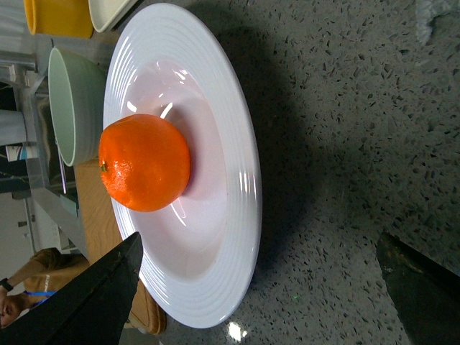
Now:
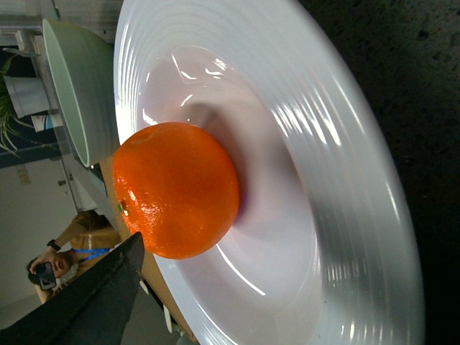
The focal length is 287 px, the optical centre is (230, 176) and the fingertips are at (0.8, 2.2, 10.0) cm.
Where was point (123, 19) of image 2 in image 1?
[124, 34]
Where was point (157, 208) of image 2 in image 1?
[130, 163]
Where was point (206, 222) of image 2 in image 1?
[164, 177]
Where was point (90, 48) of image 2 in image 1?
[88, 70]
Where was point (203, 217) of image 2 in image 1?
[161, 172]
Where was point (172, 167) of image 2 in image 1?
[144, 136]
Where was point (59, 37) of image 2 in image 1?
[65, 59]
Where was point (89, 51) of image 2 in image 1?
[87, 72]
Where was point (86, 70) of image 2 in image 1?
[83, 84]
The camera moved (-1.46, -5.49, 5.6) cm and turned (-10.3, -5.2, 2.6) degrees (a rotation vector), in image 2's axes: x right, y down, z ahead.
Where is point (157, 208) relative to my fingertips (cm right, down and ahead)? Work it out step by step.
Match in image 1: (130, 163)
Lens distortion: small
Corrected for the turn = (130, 163) rotated by (10.3, 5.2, -2.6) degrees = (155, 115)
Parallax in y = 115 - 208 = -93 px
Pixels from centre = 115 - 176 = -61 px
Depth = (focal length · move down - pixels from centre · move ahead) / parallax = (287 · (-5.49) - (-61) · 5.6) / (-93) = (-1575.63 - (-341.6)) / (-93) = -1234.03 / (-93) = 13.3 cm
Right of the camera = (x - centre x) · depth / focal length = (157 - 230) · 13.3 / 287 = -3.4 cm
Down from the camera = (y - centre y) · depth / focal length = (208 - 176) · 13.3 / 287 = 1.5 cm
Offset = (right, down, depth) - fingertips = (-3.4, 1.5, 13.3) - (0.8, 2.2, 10.0) = (-4.2, -0.7, 3.3) cm
Between the fingers? no
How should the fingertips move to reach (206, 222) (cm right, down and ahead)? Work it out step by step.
Match in image 1: (164, 177)
Lens distortion: small
Corrected for the turn = (164, 177) rotated by (10.3, 5.2, -2.6) degrees = (189, 128)
Parallax in y = 128 - 222 = -94 px
Pixels from centre = 128 - 176 = -48 px
Depth = (focal length · move down - pixels from centre · move ahead) / parallax = (287 · (-5.49) - (-48) · 5.6) / (-94) = (-1575.63 - (-268.8)) / (-94) = -1306.83 / (-94) = 13.9 cm
Right of the camera = (x - centre x) · depth / focal length = (206 - 230) · 13.9 / 287 = -1.2 cm
Down from the camera = (y - centre y) · depth / focal length = (222 - 176) · 13.9 / 287 = 2.2 cm
Offset = (right, down, depth) - fingertips = (-1.2, 2.2, 13.9) - (0.8, 2.2, 10.0) = (-2.0, 0.0, 3.9) cm
Between the fingers? no
